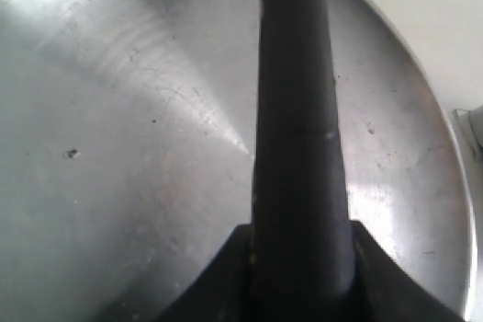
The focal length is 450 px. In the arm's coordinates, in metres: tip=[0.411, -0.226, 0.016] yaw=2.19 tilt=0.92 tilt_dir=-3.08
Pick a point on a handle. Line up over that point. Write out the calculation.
Handle: at (299, 143)
Spot straight below the gripper: (234, 265)
Gap right in the image ≈ -0.021 m (measured in the arm's xy plane; from this camera angle, the point appears right of the landing spot)
Gap up in the image ≈ 0.017 m
Image right, in the arm's axes = (cos(yaw), sin(yaw)) = (cos(2.19), sin(2.19)) = (-0.580, 0.814)
Image up, in the arm's axes = (-sin(yaw), cos(yaw)) = (-0.814, -0.580)
Move = gap right * image right + gap up * image up = -0.021 * (-0.580, 0.814) + 0.017 * (-0.814, -0.580) = (-0.002, -0.027) m
Goal = tip + move = (0.411, -0.226) + (-0.002, -0.027) = (0.409, -0.253) m
Distance to move = sqrt((-0.002)^2 + (-0.027)^2) = 0.027 m
Lined up to begin with (within 0.02 m)? 0.027 >= 0.02, so no
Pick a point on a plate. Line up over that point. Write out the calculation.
Plate: at (138, 163)
Spot straight below the gripper: (234, 265)
Gap right in the image ≈ -0.034 m
Gap up in the image ≈ 0.029 m
Image right, in the arm's axes = (cos(yaw), sin(yaw)) = (cos(2.19), sin(2.19)) = (-0.580, 0.814)
Image up, in the arm's axes = (-sin(yaw), cos(yaw)) = (-0.814, -0.580)
Move = gap right * image right + gap up * image up = -0.034 * (-0.580, 0.814) + 0.029 * (-0.814, -0.580) = (-0.004, -0.044) m
Goal = tip + move = (0.411, -0.226) + (-0.004, -0.044) = (0.407, -0.270) m
Distance to move = sqrt((-0.004)^2 + (-0.044)^2) = 0.044 m
Lined up to begin with (within 0.02 m)? 0.044 >= 0.02, so no
